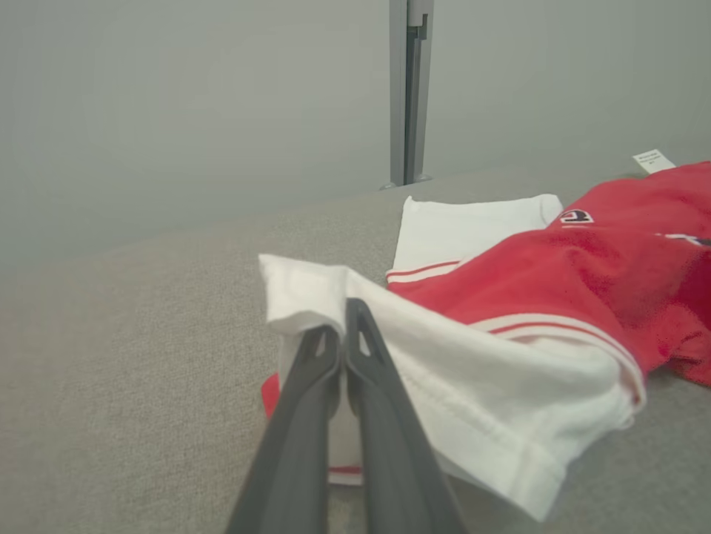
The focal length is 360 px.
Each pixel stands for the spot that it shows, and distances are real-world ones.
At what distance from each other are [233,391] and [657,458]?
7.47 inches

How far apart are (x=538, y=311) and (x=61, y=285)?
1.109 feet

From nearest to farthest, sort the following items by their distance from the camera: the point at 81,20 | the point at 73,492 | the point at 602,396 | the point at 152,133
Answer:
the point at 602,396
the point at 73,492
the point at 81,20
the point at 152,133

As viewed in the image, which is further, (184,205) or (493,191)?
(184,205)

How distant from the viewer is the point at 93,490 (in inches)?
5.94

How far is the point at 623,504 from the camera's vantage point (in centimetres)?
13.8

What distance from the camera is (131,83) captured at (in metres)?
0.460

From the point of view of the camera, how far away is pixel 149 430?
0.560ft

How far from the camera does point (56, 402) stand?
0.615 ft

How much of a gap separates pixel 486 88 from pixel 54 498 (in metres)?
0.733

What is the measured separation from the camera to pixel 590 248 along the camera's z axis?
0.167 m

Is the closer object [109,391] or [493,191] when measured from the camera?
[109,391]

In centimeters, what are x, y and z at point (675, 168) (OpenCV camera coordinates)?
(27.2, -8.3, 30.2)

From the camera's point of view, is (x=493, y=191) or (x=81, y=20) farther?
(x=81, y=20)

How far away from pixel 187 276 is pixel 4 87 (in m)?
0.408

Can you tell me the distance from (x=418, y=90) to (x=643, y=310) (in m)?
0.543

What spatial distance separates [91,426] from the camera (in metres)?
0.175

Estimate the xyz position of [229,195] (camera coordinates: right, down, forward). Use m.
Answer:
(-0.209, -0.119, 0.594)

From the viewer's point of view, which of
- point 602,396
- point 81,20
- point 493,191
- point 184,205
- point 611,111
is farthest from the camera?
point 611,111

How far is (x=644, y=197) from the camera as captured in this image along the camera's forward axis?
26.1 cm

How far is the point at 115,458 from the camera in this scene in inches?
6.34

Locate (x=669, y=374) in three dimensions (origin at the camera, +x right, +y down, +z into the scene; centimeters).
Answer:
(15.1, 5.2, 17.3)

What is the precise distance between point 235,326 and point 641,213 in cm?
27.3
